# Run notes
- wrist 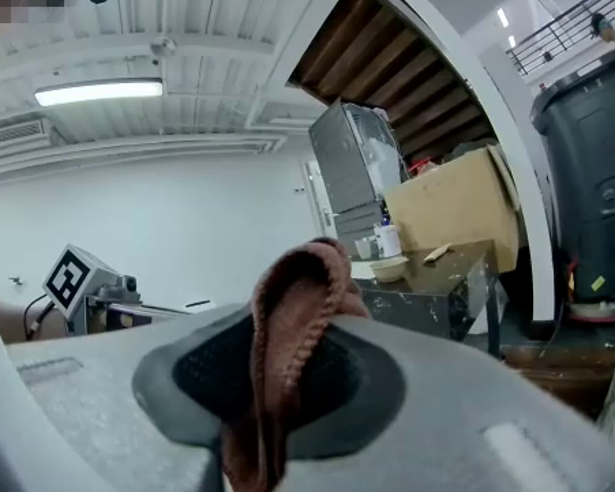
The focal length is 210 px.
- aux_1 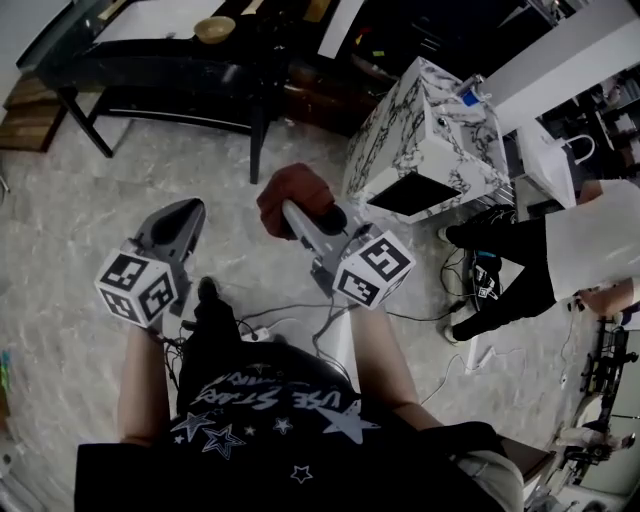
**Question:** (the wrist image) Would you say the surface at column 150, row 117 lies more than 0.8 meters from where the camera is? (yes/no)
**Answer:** yes

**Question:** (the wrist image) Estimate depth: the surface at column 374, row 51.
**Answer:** Roughly 1.45 meters.

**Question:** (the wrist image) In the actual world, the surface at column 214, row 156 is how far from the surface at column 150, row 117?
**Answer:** approx 1.08 meters

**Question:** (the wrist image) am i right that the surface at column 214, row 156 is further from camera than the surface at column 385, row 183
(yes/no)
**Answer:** yes

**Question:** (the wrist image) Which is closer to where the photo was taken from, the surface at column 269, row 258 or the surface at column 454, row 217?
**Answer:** The surface at column 454, row 217 is closer to the camera.

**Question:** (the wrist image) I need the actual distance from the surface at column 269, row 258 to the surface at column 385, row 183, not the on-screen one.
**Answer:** Estimated: 2.05 meters.

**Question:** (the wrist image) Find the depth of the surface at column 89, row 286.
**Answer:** It's roughly 0.14 meters from the lens.

